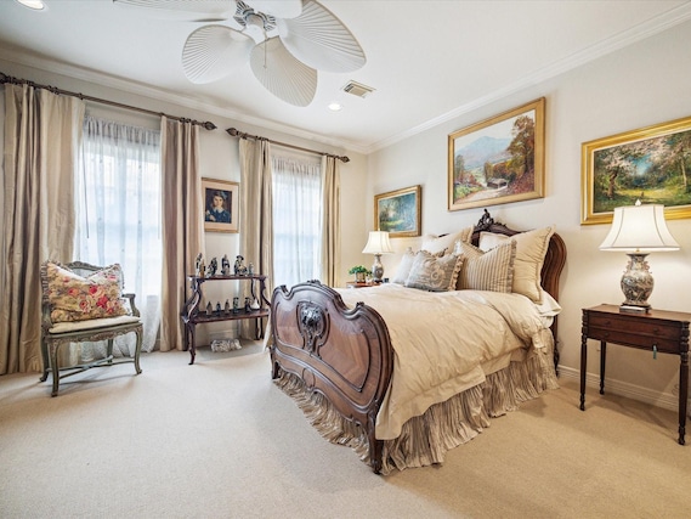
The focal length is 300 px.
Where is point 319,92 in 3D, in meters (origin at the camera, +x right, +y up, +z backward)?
(-0.27, 1.83, -3.37)

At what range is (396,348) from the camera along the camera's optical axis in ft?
5.06

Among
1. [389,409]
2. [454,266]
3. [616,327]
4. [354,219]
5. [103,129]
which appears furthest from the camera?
[354,219]

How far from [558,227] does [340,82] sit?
8.42 ft

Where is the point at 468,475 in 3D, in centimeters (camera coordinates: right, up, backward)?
(62, -108, -149)

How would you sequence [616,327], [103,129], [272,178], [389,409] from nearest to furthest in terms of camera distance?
[389,409], [616,327], [103,129], [272,178]

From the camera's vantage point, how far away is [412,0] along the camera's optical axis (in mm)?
2087

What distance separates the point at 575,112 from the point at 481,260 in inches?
61.8

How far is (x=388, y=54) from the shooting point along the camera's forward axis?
2656mm

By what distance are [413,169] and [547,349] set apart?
9.38ft

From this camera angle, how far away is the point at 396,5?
214 cm

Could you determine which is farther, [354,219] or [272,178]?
[354,219]

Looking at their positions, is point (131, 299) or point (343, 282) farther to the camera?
point (343, 282)

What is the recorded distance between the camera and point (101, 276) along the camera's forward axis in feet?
9.71

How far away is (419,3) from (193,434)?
3216 millimetres

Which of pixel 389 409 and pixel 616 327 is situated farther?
pixel 616 327

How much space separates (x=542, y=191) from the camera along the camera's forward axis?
9.24ft

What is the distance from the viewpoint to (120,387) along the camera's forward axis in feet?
8.63

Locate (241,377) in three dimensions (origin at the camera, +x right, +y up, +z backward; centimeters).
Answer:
(-93, -107, -282)

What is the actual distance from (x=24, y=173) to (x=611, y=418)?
517 cm

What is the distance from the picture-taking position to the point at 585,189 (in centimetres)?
252

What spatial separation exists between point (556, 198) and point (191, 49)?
3147mm

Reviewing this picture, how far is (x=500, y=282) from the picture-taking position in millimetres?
2487
